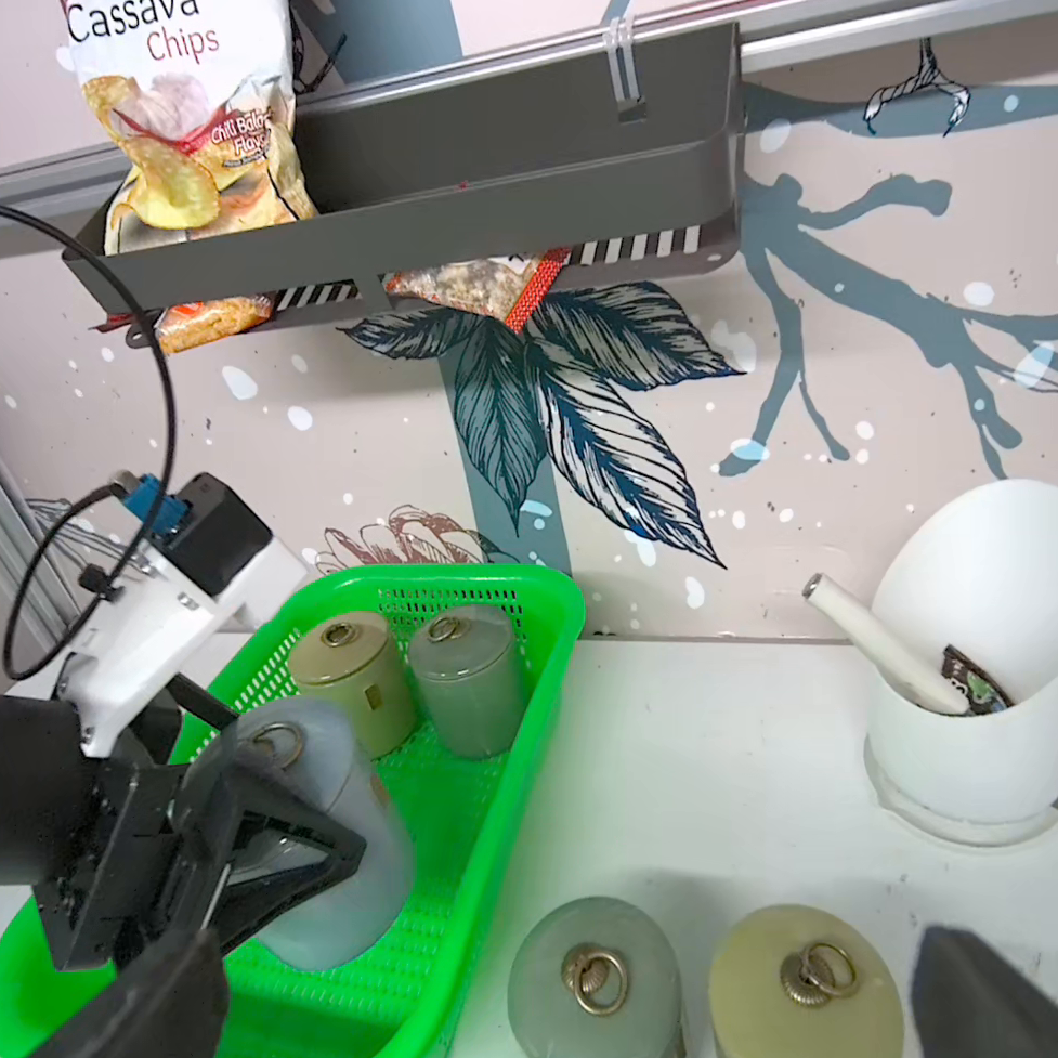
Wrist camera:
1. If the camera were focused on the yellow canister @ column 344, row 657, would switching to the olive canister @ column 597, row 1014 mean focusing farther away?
No.
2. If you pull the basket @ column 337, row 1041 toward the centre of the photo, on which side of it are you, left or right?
Right.
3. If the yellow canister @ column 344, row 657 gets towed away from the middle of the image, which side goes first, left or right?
Left.
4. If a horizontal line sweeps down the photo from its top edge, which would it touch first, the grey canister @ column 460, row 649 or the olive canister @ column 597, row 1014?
The grey canister.
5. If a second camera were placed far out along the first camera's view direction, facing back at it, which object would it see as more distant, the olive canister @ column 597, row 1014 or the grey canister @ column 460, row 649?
The olive canister.
